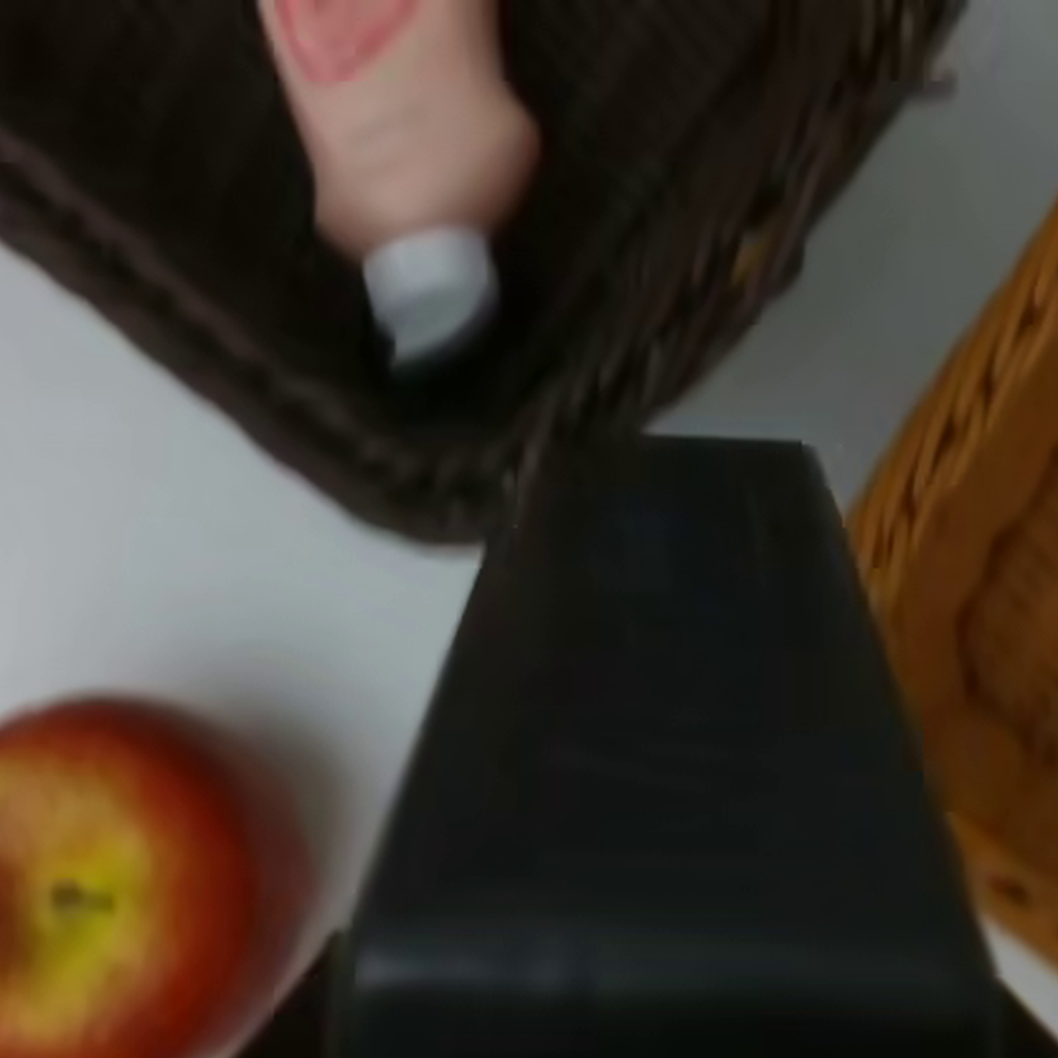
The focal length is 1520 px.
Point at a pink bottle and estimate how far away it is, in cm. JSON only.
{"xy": [422, 140], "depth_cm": 31.7}
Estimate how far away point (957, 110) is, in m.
0.355
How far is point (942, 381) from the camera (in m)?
0.299
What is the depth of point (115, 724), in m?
0.301
